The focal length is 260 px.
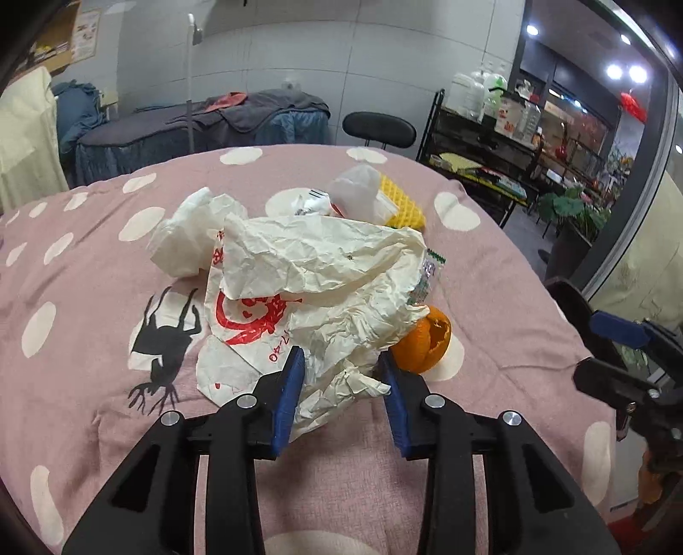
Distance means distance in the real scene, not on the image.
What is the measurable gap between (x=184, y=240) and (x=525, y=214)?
4016mm

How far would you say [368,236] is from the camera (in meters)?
0.131

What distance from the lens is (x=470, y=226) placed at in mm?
283

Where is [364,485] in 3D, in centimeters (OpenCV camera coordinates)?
(1.0, 9.6, 10.0)

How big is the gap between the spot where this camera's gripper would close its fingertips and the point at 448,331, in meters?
0.071

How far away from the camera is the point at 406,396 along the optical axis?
8.2 centimetres

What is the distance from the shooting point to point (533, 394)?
0.138 m

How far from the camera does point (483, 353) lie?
18.4cm

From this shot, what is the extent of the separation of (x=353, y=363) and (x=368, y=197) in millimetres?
154

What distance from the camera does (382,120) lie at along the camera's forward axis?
3.013 ft

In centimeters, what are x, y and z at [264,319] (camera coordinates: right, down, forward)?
(-4.2, 1.8, 13.7)

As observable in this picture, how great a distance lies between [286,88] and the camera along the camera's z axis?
3.517 ft

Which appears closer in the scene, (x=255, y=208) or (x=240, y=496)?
(x=240, y=496)

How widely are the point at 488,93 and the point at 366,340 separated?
2.903ft

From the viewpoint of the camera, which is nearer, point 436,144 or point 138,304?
point 138,304

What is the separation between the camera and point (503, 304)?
0.216m

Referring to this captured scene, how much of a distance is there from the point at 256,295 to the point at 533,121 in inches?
35.39

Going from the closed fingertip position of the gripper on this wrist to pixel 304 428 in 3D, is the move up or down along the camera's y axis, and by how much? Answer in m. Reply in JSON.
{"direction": "down", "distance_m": 0.026}

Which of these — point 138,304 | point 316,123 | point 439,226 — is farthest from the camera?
point 316,123

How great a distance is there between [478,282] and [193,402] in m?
0.261

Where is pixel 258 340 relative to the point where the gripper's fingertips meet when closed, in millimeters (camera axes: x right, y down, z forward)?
(-45, -6, 4)

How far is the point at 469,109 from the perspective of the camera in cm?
64.1

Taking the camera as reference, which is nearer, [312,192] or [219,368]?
[219,368]

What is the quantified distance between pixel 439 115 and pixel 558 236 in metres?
1.798

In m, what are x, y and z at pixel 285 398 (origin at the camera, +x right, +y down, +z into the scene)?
(-0.020, 0.038, 0.083)

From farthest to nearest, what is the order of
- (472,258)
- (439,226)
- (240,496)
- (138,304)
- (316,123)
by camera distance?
(316,123) > (439,226) > (472,258) > (138,304) > (240,496)

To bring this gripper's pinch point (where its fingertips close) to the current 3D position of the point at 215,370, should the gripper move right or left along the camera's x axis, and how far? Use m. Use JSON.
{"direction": "left", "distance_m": 0.070}
